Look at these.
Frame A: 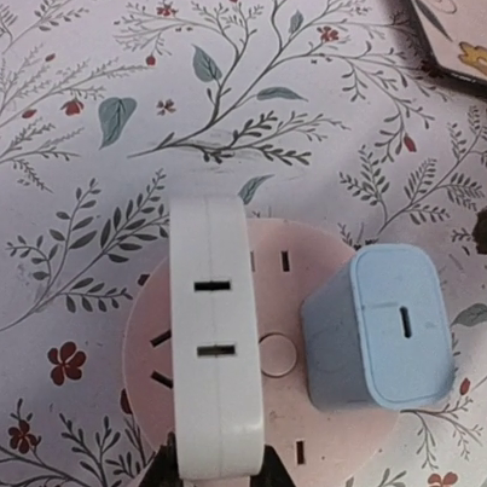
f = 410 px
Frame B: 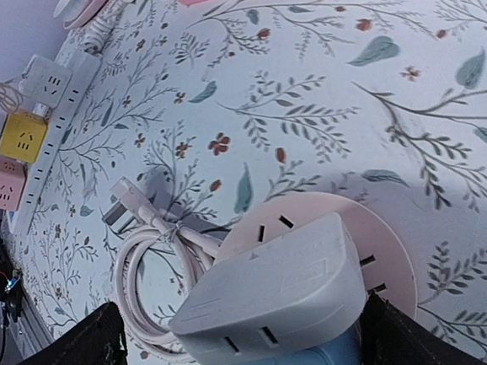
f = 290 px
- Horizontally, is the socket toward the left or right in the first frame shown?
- right
